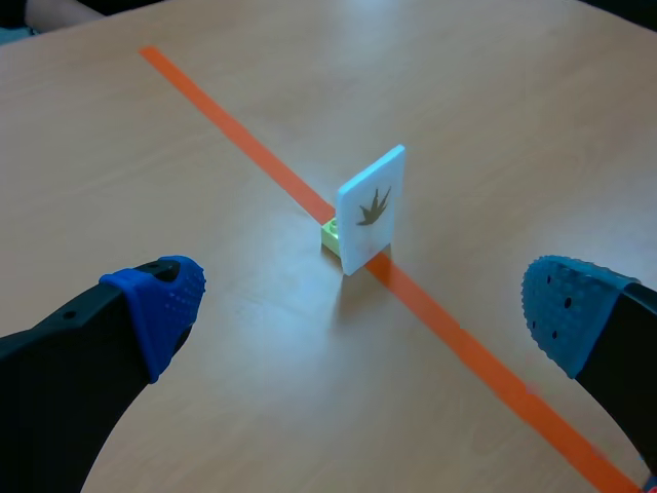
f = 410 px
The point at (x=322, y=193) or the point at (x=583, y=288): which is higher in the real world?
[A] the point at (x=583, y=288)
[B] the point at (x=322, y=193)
[A]
